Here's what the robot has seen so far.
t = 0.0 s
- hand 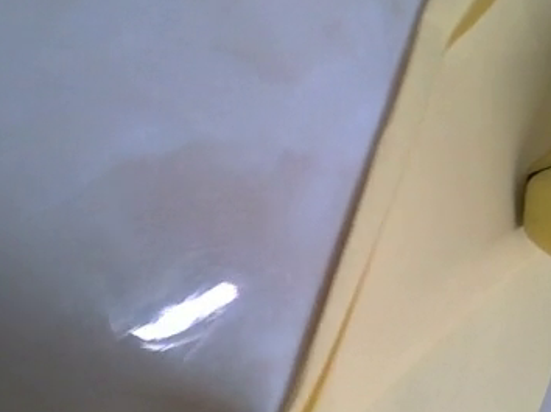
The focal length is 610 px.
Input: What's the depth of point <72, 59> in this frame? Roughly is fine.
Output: ~7 cm
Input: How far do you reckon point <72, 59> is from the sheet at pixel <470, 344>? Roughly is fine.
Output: ~10 cm
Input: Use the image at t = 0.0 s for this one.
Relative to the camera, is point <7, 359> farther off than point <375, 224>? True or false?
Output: False
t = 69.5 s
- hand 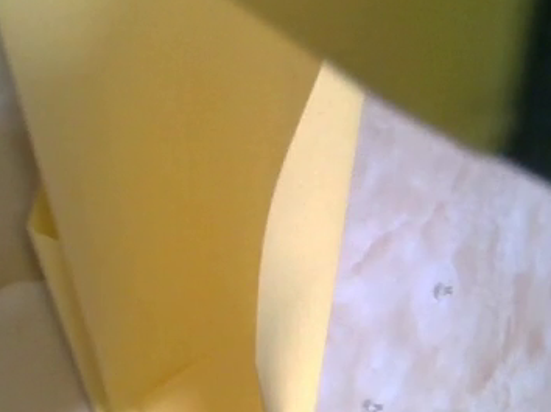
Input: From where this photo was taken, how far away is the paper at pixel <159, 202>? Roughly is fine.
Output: ~11 cm
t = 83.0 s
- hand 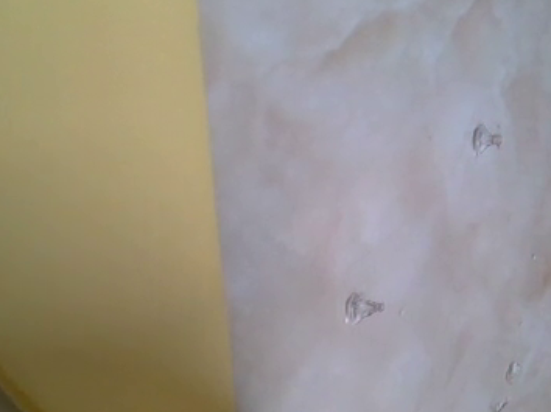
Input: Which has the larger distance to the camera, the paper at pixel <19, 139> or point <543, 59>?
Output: Point <543, 59>
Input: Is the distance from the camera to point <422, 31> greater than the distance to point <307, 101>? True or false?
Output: True
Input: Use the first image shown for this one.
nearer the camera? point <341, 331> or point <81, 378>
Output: Point <81, 378>
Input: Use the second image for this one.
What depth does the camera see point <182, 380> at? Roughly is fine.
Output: ~12 cm
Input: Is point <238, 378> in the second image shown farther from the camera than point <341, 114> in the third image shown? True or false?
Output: True
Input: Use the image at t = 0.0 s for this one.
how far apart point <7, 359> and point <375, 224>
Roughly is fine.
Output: ~6 cm
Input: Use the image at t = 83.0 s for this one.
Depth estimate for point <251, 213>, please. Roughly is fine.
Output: ~9 cm
